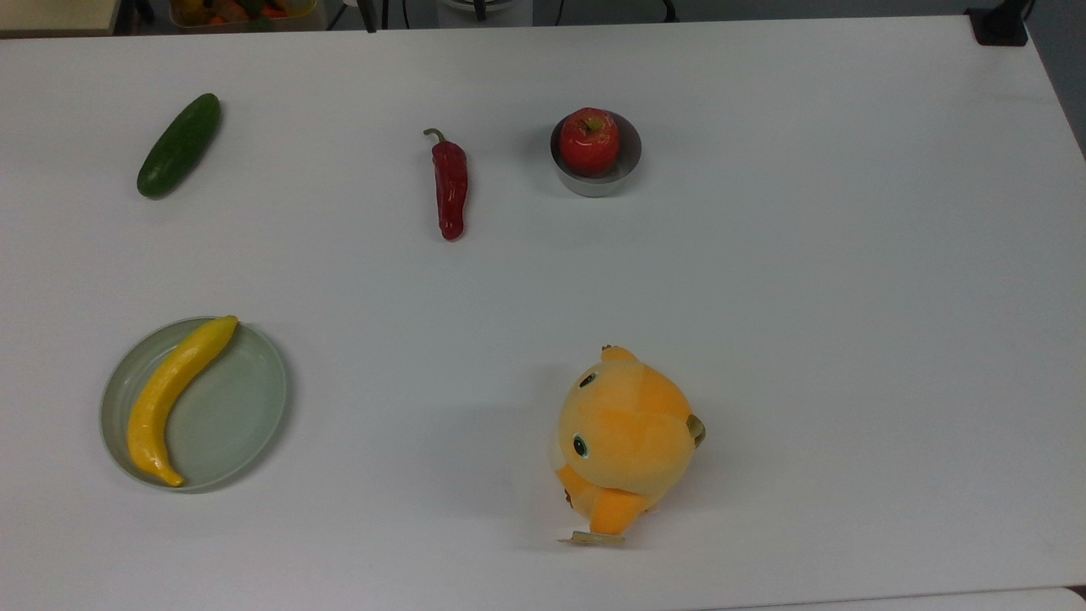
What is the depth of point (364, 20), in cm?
62.3
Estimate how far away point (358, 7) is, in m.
0.612
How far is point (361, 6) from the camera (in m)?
0.612
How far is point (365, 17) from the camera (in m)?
0.620
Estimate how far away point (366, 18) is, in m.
0.621
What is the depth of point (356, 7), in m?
0.617
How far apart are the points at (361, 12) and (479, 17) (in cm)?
9.6
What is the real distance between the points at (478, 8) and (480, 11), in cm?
0.3
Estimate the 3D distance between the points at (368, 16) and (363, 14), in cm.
0.5
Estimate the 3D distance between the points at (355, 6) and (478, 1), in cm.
10.2
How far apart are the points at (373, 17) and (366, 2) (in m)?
0.021
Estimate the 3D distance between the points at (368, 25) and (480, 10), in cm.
9.5
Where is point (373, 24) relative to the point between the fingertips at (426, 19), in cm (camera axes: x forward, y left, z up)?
-0.1, 4.4, -0.4
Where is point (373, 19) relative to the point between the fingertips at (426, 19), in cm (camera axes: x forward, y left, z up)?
0.0, 4.4, 0.1
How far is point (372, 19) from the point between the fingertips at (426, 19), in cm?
4.4
